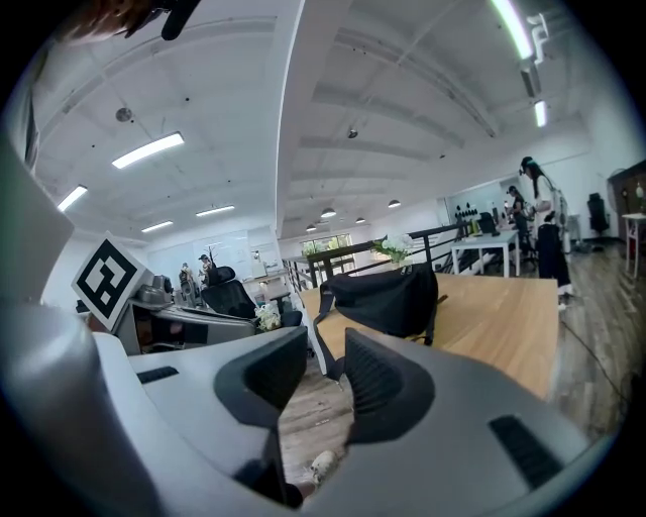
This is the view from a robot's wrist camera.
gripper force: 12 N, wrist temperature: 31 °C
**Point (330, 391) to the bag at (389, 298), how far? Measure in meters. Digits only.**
1.03

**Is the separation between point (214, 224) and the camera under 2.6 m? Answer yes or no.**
No

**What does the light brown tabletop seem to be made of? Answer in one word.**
Wood

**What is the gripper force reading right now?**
12 N

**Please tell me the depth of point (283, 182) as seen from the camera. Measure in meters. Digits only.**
2.13

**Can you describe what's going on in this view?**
This is a wide fisheye view of a bright indoor space with white walls, ceiling lights and a wood-look floor. A black bag rests on a light brown tabletop, with grey gripper parts in the foreground. A person with long dark hair stands near a white table on the right, and more figures and a black office chair are farther back.

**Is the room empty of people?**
No, people are visible.

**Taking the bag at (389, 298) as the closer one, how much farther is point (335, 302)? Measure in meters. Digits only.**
0.25

